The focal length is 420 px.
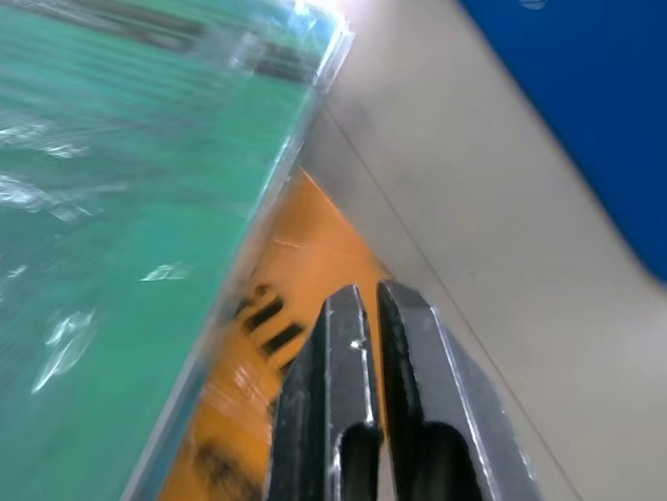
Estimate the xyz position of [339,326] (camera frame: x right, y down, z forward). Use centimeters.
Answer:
(0.1, 1.3, 7.4)

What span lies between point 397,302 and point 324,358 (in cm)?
2.1

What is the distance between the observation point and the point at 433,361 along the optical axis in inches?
2.69

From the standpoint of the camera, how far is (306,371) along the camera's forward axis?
68 mm

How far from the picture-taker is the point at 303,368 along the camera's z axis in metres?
0.069

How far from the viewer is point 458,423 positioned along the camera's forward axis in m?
0.060

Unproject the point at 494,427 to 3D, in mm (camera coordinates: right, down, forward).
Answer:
(24, 26, 61)

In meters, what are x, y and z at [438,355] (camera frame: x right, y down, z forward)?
(0.018, 0.018, 0.070)

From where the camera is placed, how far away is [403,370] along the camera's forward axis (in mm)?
68

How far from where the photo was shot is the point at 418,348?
0.230ft

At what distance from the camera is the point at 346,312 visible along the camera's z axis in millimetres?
78

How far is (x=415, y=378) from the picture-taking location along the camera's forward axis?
0.212 ft

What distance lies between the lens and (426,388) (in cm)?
6.3
